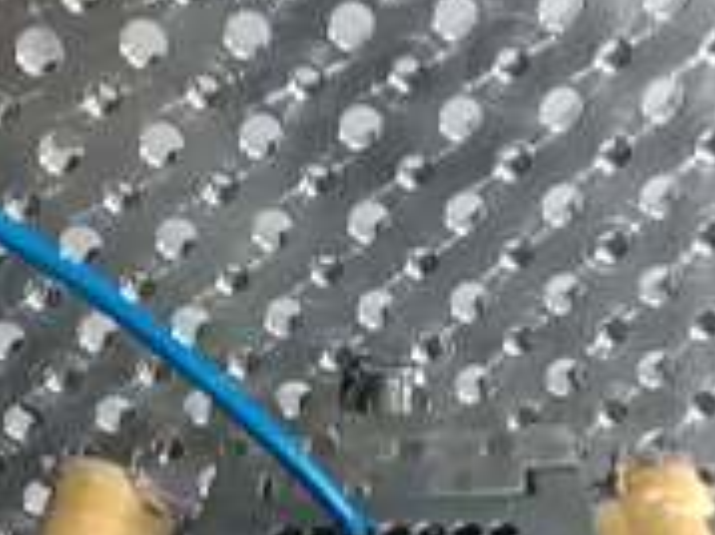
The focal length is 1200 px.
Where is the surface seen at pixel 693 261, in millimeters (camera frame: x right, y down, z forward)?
(70, -1, 250)

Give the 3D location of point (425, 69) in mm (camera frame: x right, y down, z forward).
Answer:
(13, -38, 234)

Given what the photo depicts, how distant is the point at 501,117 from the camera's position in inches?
9.38

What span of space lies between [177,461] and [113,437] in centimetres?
1.5

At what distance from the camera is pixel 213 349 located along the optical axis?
258 mm

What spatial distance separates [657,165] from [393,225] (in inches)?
2.13

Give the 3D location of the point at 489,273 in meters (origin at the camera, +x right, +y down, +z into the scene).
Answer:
(0.028, 0.001, 0.251)

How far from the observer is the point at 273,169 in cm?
24.2

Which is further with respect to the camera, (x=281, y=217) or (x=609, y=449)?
(x=609, y=449)

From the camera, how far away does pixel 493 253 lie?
0.249 meters

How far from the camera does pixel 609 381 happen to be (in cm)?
26.0

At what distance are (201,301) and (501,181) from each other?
67mm

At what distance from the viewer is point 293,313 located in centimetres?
25.4

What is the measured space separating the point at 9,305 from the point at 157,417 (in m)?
0.040

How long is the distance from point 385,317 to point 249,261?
0.031 m

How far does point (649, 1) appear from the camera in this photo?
23.0 cm

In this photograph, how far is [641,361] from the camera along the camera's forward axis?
10.26 inches

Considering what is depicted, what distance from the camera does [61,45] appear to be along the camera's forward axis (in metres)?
0.232

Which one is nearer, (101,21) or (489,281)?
(101,21)

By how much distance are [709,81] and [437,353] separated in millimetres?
78

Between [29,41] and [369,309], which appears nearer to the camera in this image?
[29,41]
